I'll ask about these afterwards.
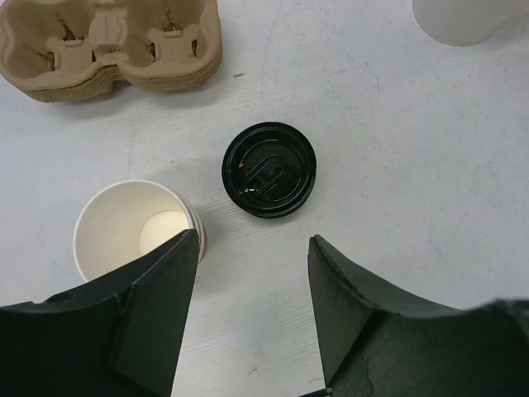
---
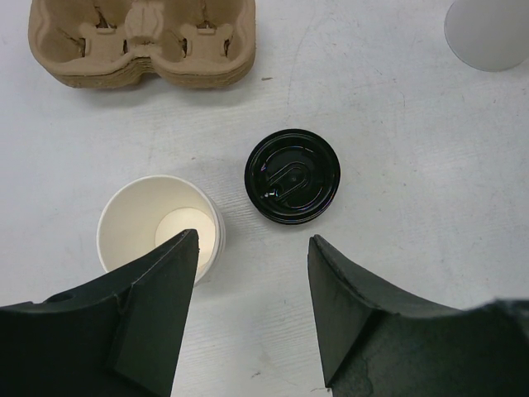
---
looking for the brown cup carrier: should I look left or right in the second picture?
left
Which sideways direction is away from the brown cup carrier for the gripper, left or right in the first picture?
right
